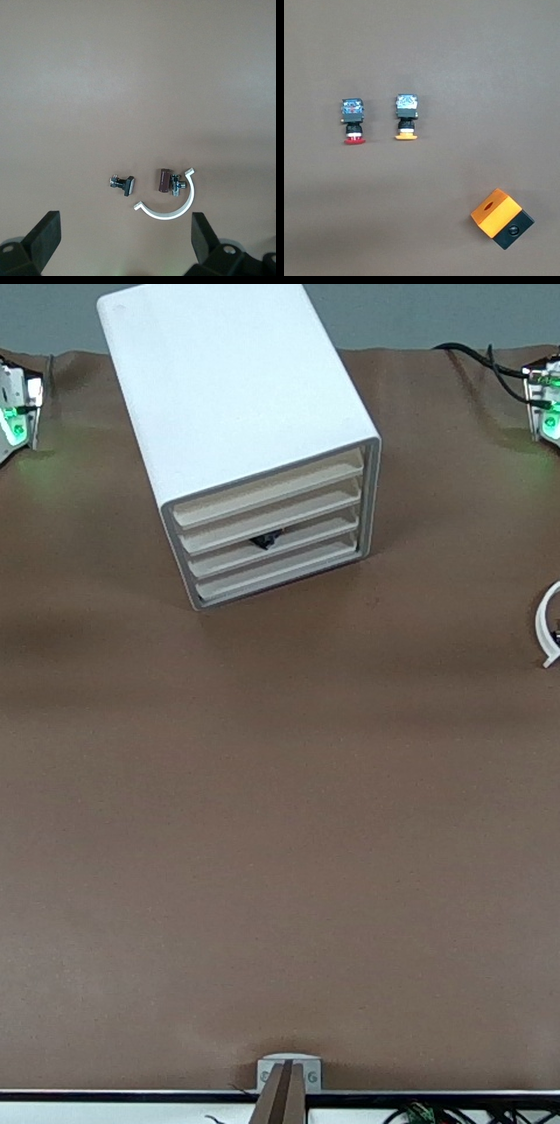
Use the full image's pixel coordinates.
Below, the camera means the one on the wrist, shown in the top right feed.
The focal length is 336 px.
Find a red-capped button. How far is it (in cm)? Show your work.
Position in the image: (351, 119)
Edge pixels: (351, 98), (353, 143)
Apparent size = sqrt((353 - 351)^2 + (143 - 98)^2) = 45 px
Physical size: about 8.0 cm
Depth = focal length * physical size / apparent size = 336 * 8.0 / 45 = 59.7 cm
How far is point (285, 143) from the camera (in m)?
0.62
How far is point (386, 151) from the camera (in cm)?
62.1
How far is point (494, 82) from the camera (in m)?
0.59
